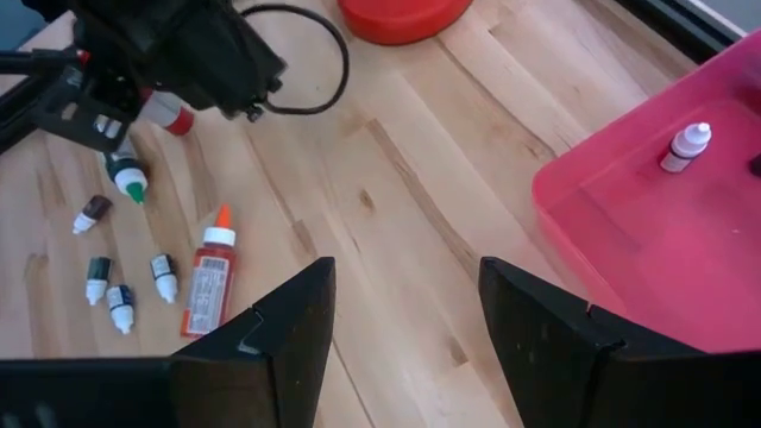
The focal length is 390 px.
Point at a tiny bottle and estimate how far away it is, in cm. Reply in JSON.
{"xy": [205, 309], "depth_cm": 32.2}
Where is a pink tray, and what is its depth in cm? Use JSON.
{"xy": [654, 231], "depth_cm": 27.1}
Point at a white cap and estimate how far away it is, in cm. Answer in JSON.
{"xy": [218, 235], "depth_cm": 34.6}
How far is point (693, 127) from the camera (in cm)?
24.2
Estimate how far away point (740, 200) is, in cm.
26.2
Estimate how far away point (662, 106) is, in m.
0.254
